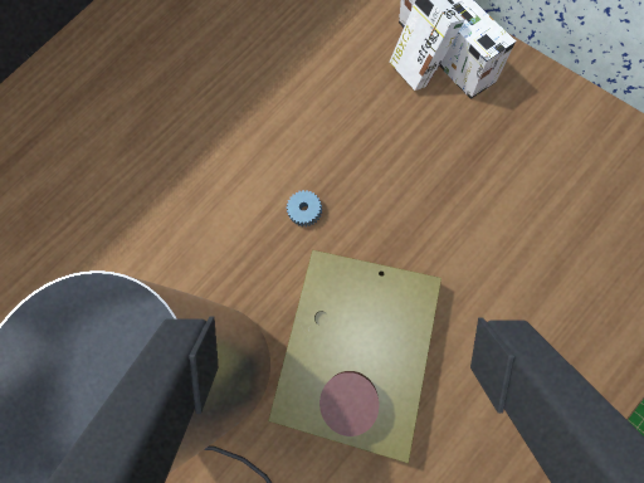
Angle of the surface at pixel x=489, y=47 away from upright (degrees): 90°
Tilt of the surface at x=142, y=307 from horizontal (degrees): 89°
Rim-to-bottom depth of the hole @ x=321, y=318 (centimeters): 0.5 centimetres
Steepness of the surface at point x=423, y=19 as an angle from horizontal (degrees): 67°
